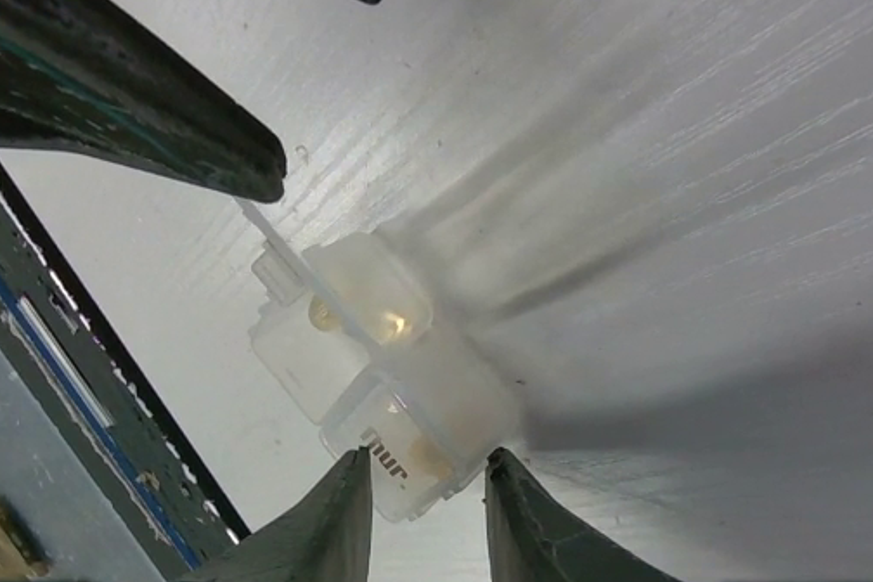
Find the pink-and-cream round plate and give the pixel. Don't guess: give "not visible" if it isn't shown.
not visible
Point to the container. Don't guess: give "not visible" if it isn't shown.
378,375
